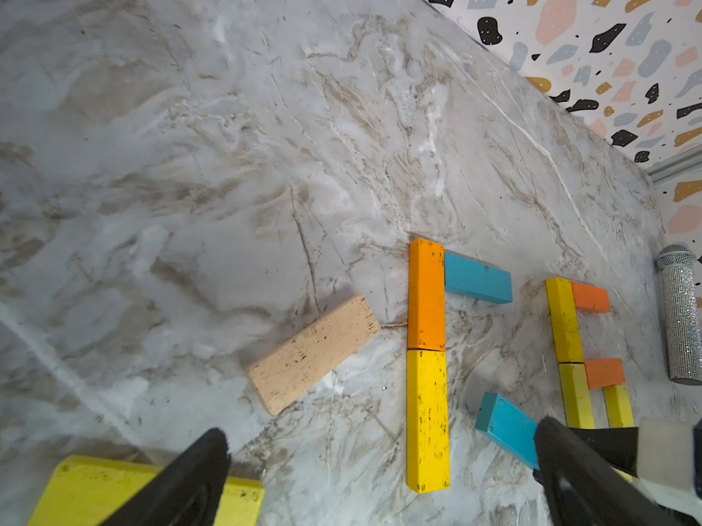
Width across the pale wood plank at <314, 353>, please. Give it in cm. 3.1 cm, roughly.
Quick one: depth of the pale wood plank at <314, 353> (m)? Estimated at 0.188 m.
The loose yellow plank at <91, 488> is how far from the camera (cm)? It's about 12.9 cm away.
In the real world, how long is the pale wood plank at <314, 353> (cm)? Roughly 8.7 cm.
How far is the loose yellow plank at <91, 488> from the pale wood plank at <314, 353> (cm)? It comes to 11.2 cm.
